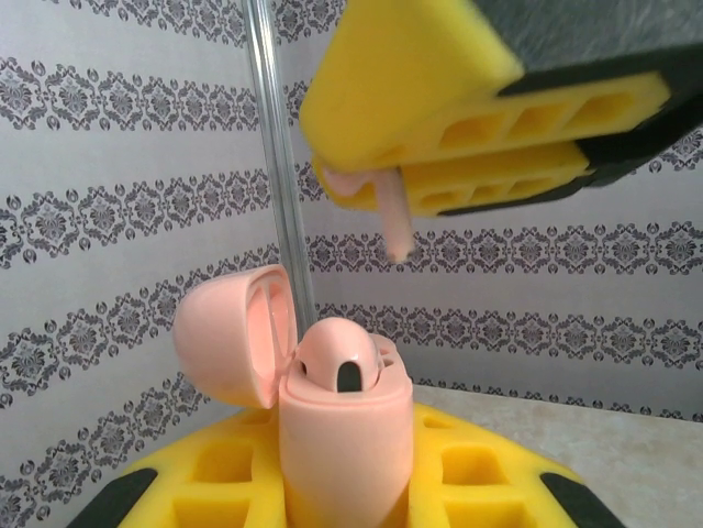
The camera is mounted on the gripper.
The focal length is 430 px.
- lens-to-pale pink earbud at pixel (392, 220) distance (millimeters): 88
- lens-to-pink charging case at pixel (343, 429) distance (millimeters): 57
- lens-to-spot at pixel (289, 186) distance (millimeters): 787
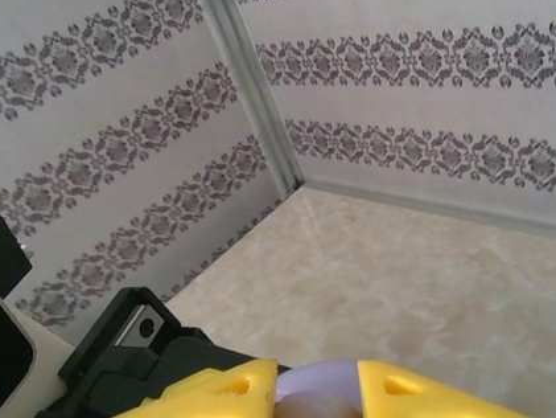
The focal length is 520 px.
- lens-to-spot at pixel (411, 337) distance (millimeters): 538
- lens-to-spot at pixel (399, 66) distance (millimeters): 638
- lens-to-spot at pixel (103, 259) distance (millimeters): 759
